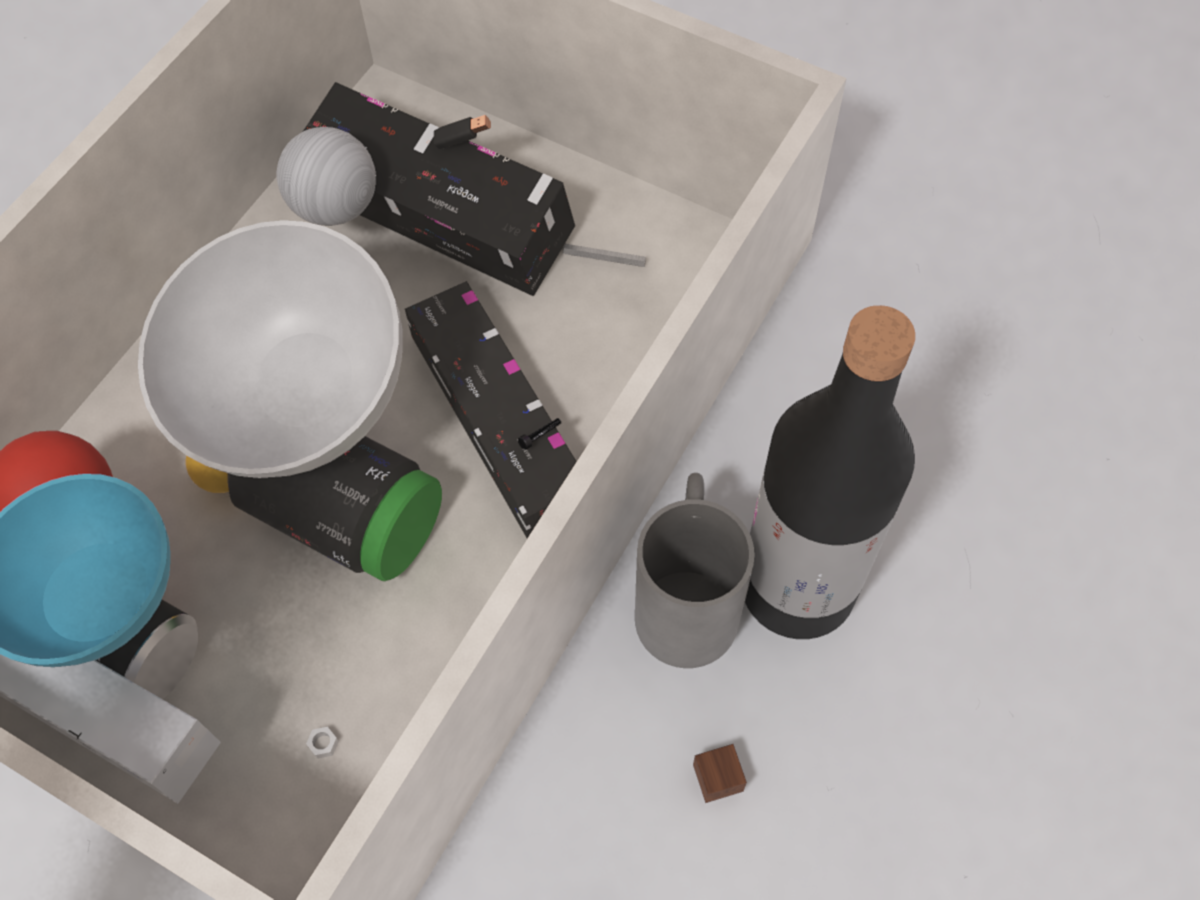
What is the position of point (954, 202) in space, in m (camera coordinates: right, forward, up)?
(0.271, 0.998, 0.189)

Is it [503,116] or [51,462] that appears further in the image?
[503,116]

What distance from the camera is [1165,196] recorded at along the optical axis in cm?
99.9

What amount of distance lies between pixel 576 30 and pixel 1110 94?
0.45 m

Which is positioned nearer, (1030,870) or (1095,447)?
(1030,870)

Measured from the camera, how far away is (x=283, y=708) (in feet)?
2.67

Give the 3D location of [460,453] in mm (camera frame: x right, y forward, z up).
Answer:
(-96, 898, -2)

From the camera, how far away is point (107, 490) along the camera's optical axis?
0.74 meters

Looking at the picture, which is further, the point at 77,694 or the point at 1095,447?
the point at 1095,447

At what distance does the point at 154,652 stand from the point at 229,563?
10.1 cm

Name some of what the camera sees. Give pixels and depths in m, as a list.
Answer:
- box [491, 400]: 0.874 m
- mug [691, 569]: 0.850 m

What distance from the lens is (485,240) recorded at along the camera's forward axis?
90.3 centimetres

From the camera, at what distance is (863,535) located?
697mm

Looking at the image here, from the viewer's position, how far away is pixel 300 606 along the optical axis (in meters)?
0.85

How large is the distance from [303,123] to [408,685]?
18.03 inches

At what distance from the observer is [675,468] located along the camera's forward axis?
89.4 centimetres

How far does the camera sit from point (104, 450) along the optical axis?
35.51 inches

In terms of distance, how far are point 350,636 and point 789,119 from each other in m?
0.45
